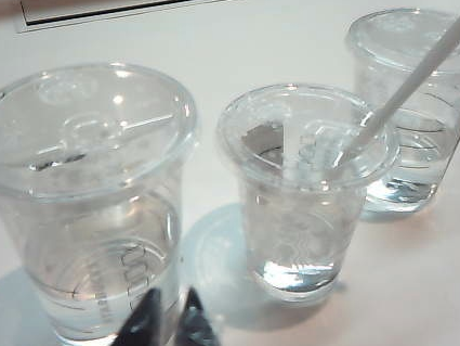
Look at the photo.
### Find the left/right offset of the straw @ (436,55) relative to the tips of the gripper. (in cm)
right by 10.1

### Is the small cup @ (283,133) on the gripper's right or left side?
right

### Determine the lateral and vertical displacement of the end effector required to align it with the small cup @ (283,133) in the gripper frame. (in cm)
right by 4.1; down by 5.8

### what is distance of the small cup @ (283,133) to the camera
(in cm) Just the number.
26.1

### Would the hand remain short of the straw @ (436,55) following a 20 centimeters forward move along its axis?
no

